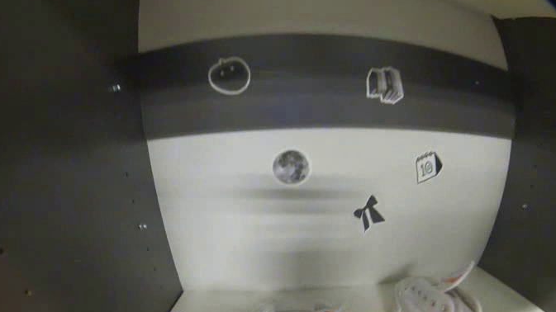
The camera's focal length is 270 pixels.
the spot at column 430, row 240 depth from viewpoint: 308 mm
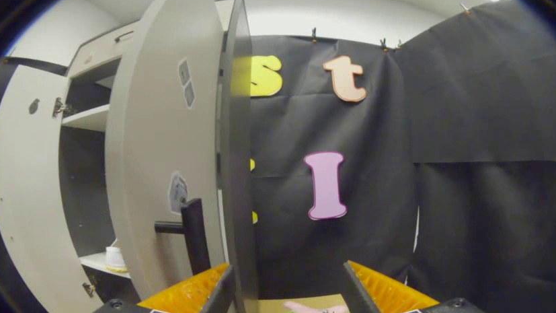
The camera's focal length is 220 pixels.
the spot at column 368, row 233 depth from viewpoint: 845 mm
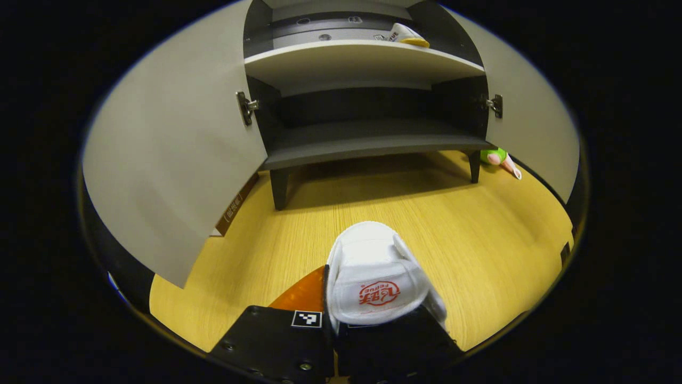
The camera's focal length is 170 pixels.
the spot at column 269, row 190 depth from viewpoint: 401 mm
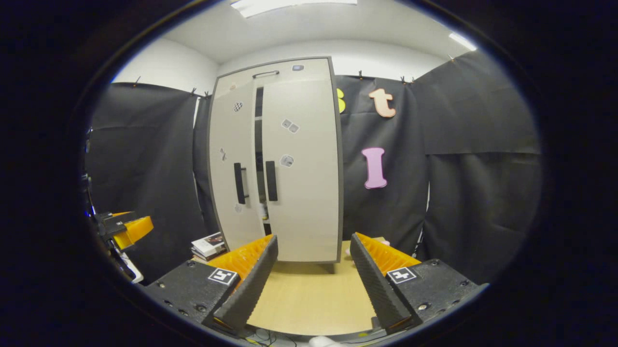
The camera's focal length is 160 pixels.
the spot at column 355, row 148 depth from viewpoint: 1052 mm
